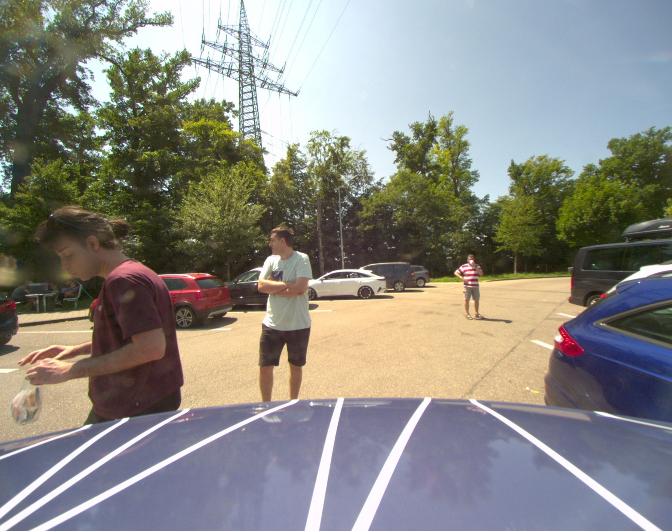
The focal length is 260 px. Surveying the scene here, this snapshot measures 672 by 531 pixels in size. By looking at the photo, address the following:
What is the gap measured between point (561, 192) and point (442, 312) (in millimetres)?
43891

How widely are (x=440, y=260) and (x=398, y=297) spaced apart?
20.9 m

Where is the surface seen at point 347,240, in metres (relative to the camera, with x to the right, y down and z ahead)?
(1.36, -2.73, 28.14)

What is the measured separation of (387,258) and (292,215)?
1068 centimetres

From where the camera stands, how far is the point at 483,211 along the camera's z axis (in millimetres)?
35332

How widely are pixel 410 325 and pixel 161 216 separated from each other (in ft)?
74.4

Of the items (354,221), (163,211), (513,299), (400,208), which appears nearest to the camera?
(513,299)

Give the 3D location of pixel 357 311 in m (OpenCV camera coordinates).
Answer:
(0.81, 1.70, 9.50)

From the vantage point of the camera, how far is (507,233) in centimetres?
2762

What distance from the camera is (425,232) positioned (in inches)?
1234

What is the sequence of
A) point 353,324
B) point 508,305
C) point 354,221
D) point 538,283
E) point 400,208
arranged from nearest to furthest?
1. point 353,324
2. point 508,305
3. point 538,283
4. point 354,221
5. point 400,208

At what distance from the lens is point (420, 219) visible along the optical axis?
89.1 feet

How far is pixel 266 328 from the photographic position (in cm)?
237

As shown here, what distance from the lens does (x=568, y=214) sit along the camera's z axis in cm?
2549

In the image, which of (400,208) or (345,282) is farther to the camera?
(400,208)

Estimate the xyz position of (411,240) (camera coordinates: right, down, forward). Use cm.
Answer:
(837, -274, 2810)

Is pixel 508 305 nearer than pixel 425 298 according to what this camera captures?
Yes

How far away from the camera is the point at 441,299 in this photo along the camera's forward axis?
38.4 ft

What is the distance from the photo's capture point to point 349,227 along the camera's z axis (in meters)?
27.8

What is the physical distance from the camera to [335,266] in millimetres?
27230

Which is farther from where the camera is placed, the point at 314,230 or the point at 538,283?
the point at 314,230

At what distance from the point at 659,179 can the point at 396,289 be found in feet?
212

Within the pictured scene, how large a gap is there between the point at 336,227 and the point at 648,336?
28.3m
